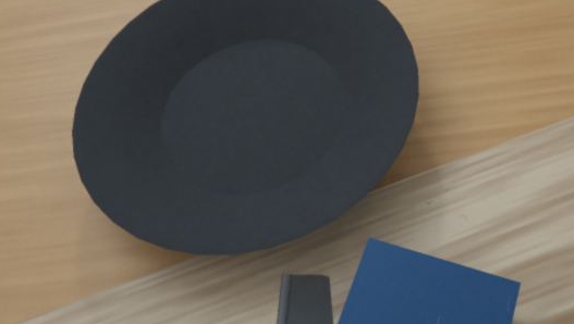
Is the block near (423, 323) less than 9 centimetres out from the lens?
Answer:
no
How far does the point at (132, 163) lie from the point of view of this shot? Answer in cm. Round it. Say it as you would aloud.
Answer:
twenty-seven centimetres
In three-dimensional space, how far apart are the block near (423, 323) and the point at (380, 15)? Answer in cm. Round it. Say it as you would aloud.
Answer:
fourteen centimetres
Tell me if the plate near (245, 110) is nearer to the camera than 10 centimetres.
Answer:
no
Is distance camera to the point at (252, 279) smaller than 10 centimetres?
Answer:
no
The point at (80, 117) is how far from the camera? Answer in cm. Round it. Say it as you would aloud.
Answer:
twenty-eight centimetres
